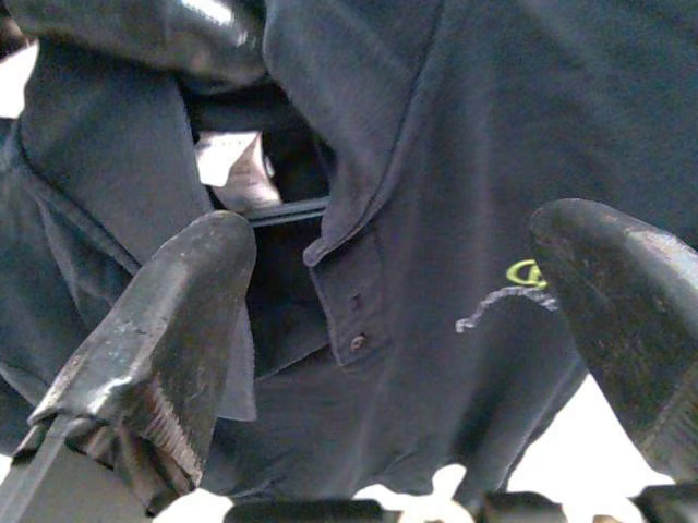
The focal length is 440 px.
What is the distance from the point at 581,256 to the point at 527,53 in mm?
86

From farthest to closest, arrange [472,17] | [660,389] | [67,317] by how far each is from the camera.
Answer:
[67,317], [472,17], [660,389]

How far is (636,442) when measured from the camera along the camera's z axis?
7.1cm

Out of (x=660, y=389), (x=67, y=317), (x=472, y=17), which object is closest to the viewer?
(x=660, y=389)

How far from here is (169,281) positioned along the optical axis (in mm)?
69

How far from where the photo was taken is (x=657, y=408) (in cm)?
6.8

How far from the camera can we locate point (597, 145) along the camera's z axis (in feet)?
0.503

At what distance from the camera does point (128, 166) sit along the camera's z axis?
0.515 feet

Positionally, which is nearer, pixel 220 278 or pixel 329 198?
pixel 220 278

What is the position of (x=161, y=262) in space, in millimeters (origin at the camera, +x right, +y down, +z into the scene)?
(-31, 1, 72)

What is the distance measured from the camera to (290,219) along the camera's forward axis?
8.13 inches

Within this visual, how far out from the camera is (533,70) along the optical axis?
14.1 centimetres

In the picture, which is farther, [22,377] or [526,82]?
[22,377]

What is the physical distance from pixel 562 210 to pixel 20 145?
16.7cm

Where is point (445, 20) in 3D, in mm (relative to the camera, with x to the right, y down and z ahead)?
(29, -73, 138)

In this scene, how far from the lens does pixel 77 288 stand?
18.6 cm

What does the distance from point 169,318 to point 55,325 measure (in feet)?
0.602

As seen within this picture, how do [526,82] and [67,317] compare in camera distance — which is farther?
[67,317]

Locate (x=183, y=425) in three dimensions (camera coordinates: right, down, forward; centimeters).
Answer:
(-2.5, 2.5, 6.6)

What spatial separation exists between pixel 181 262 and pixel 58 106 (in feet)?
0.367

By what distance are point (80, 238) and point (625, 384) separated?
0.183 m

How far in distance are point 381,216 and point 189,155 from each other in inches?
2.81

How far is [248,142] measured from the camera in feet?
0.599
